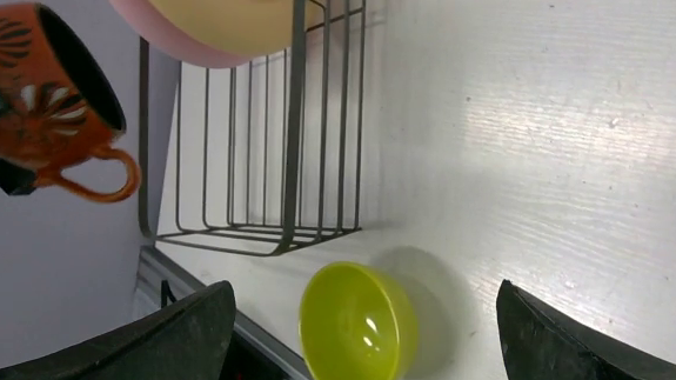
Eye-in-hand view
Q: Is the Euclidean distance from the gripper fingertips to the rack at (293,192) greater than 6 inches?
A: Yep
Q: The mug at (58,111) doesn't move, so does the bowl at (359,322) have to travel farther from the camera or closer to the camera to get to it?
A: Closer
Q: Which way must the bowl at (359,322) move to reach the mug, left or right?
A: Left
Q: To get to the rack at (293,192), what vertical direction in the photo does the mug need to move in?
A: Down
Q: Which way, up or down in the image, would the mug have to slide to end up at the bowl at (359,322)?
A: Down
